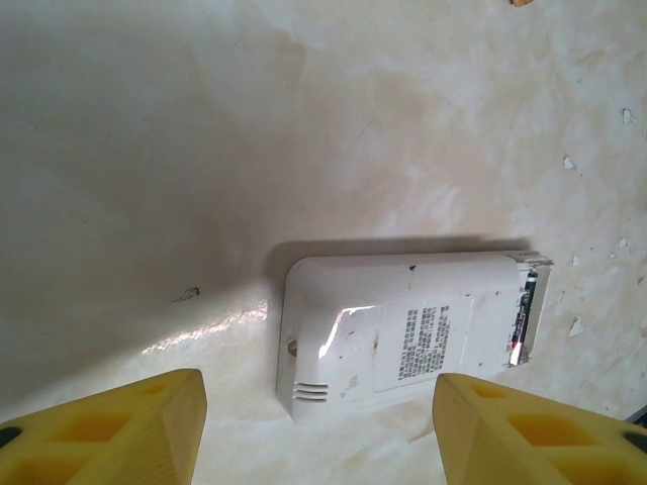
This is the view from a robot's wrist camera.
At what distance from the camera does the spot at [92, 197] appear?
Approx. 9.5cm
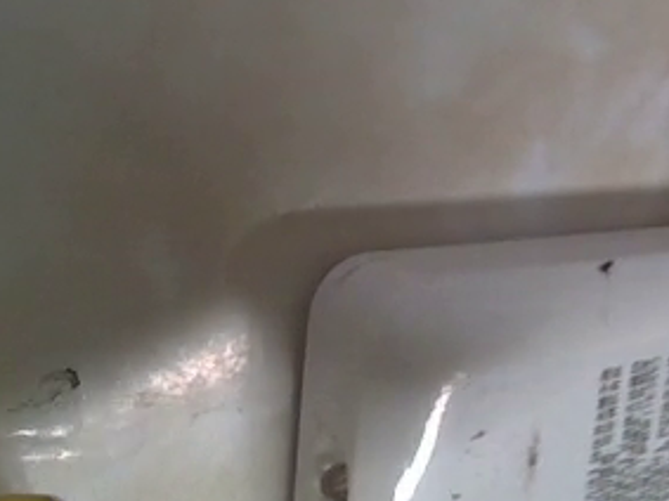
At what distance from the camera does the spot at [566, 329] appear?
Approx. 12.1cm
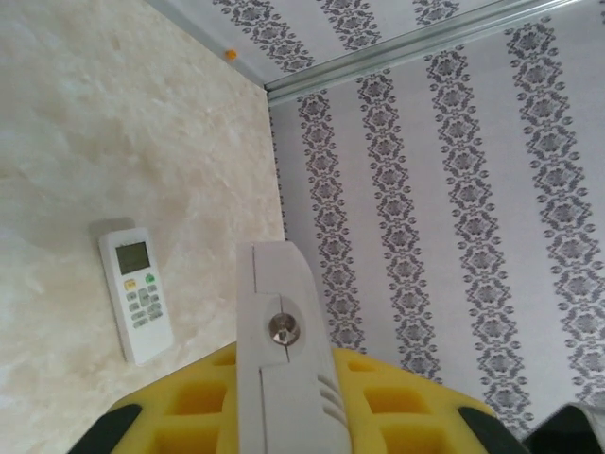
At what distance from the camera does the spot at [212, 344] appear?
Approx. 47.4cm
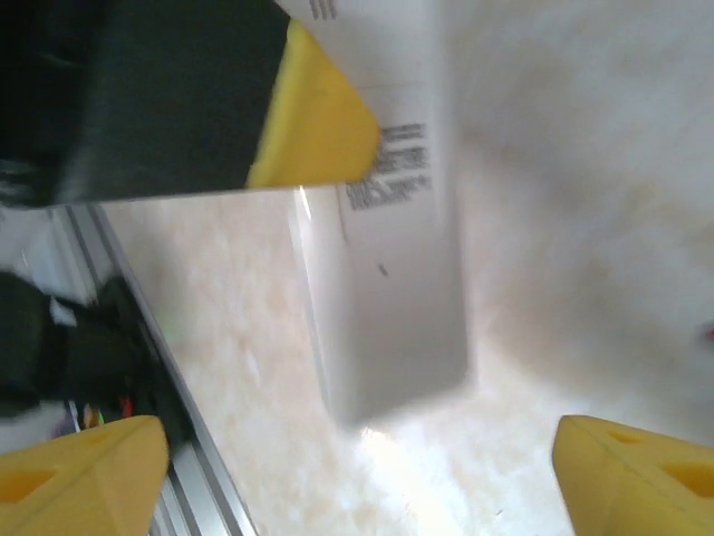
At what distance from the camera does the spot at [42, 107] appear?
Approx. 7.9cm
